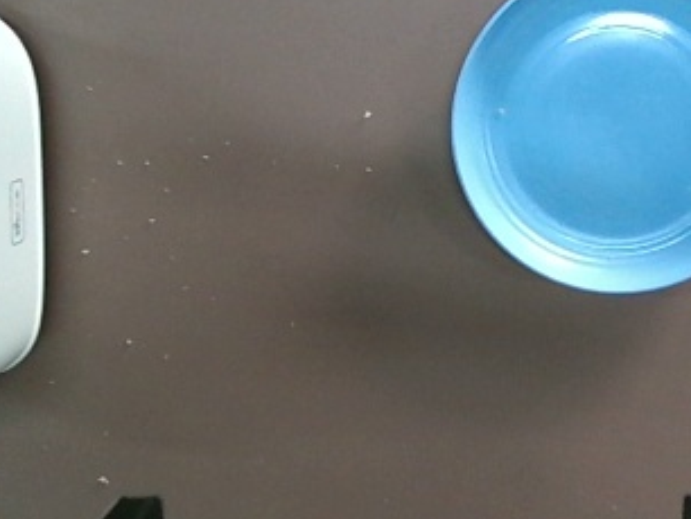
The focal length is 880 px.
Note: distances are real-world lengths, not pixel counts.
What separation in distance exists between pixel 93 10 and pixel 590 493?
438 mm

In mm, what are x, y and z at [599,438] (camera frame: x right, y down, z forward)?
(167, 118, 567)

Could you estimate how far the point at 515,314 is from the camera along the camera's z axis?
0.55 meters

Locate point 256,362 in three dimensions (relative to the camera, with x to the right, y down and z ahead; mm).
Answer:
(-55, 65, 588)

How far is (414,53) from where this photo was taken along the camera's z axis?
516 millimetres

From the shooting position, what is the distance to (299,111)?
0.54 metres

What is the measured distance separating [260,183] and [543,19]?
0.20 meters

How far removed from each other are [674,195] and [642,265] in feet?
0.15

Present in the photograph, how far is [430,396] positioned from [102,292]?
0.720 feet

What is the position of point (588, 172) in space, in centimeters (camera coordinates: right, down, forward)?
(14.6, -5.2, 51.3)

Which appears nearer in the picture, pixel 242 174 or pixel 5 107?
pixel 5 107

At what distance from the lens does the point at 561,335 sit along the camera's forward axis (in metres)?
0.55

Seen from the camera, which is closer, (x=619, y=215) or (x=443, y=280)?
(x=619, y=215)

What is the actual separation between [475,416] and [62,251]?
0.930ft

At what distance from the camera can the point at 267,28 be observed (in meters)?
0.53

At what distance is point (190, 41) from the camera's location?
535 millimetres

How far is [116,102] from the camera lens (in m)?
0.55

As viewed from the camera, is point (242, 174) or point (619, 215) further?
point (242, 174)

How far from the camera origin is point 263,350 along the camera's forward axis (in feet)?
1.92

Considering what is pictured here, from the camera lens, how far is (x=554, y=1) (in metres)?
0.48

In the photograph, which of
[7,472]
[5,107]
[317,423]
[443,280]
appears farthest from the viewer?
[7,472]

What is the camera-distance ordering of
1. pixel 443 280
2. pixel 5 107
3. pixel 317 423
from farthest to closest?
pixel 317 423 > pixel 443 280 > pixel 5 107

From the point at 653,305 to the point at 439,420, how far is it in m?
0.16
